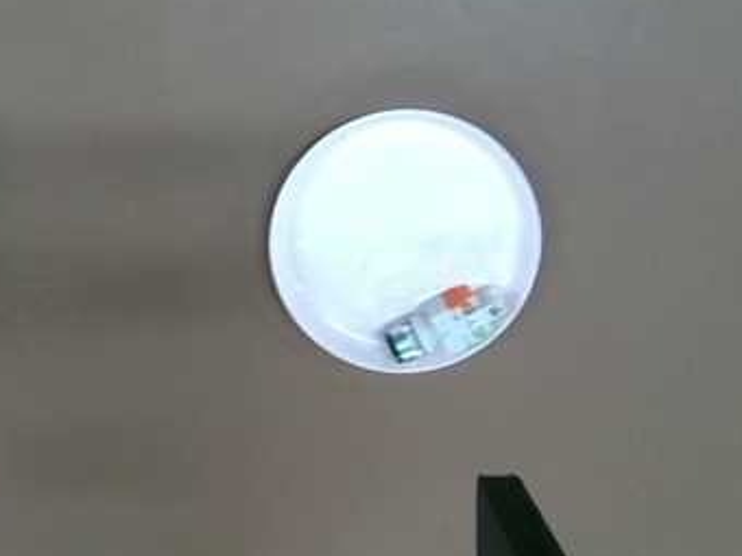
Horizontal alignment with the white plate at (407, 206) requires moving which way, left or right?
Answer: right
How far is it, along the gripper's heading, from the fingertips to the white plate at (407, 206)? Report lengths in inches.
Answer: approx. 16.7 inches
